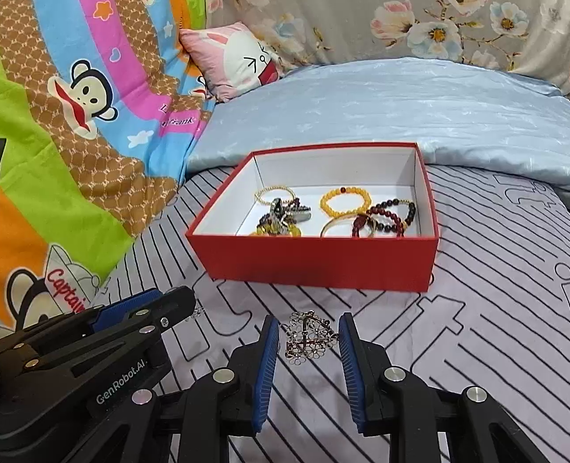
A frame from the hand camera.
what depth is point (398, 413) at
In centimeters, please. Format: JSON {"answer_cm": 5.6}
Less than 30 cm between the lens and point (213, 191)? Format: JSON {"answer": false}
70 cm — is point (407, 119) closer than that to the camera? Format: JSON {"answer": true}
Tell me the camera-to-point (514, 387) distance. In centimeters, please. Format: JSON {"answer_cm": 12.7}
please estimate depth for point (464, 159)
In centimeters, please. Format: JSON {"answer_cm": 33.9}
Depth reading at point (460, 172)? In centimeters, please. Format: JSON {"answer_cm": 34.4}
